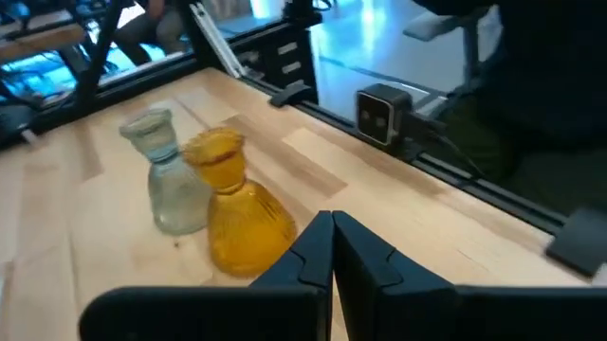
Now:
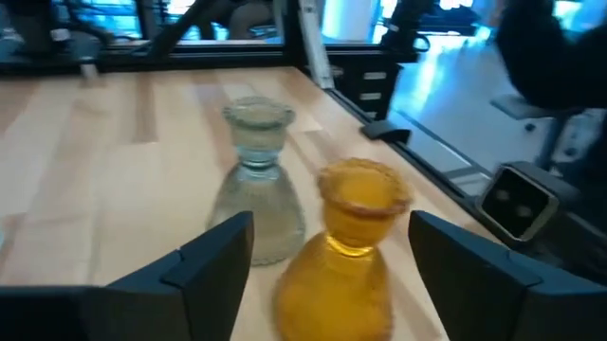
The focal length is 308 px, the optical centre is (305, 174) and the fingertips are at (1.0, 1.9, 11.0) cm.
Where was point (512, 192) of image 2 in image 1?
[369, 110]
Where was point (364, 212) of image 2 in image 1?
[217, 158]
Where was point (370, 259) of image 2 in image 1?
[250, 188]
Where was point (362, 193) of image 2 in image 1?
[218, 150]
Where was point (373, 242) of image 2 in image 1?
[241, 177]
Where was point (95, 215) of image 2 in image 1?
[68, 242]
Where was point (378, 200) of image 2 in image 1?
[227, 150]
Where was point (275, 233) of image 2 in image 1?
[201, 205]
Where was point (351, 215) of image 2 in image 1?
[212, 166]
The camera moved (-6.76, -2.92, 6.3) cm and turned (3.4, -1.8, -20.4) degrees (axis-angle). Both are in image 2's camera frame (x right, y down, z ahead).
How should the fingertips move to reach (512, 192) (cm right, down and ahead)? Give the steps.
In image 1: (369, 110)
Lens distortion: small
Without the rotation = (369, 110) rotated by (-3.4, 1.8, 20.4) degrees = (394, 156)
Shift in x = 394 - 512 = -118 px
Pixels from centre = 394 - 305 = 89 px
Depth = (focal length × move right - pixels from centre × move ahead) / shift = (308 × (-6.76) - 89 × 6.3) / (-118) = (-2082.08 - 560.7) / (-118) = -2642.78 / (-118) = 22.4 cm
Right of the camera ≈ 15.2 cm
Down from the camera ≈ 1.4 cm
From the fingertips = (right, down, depth) - fingertips = (15.2, 1.4, 22.4) - (1.0, 1.9, 11.0) = (14.2, -0.5, 11.4) cm
Between the fingers? no
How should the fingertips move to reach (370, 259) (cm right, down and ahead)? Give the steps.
In image 1: (250, 188)
Lens distortion: small
Without the rotation = (250, 188) rotated by (-3.4, 1.8, 20.4) degrees = (255, 188)
Shift in x = 255 - 370 = -115 px
Pixels from centre = 255 - 305 = -50 px
Depth = (focal length × move right - pixels from centre × move ahead) / shift = (308 × (-6.76) - (-50) × 6.3) / (-115) = (-2082.08 - (-315)) / (-115) = -1767.08 / (-115) = 15.4 cm
Right of the camera = (x - centre x) × depth / focal length = (370 - 305) × 15.4 / 308 = 3.2 cm
Down from the camera = (y - centre y) × depth / focal length = (259 - 174) × 15.4 / 308 = 4.2 cm
From the fingertips = (right, down, depth) - fingertips = (3.2, 4.2, 15.4) - (1.0, 1.9, 11.0) = (2.2, 2.3, 4.4) cm
Between the fingers? no
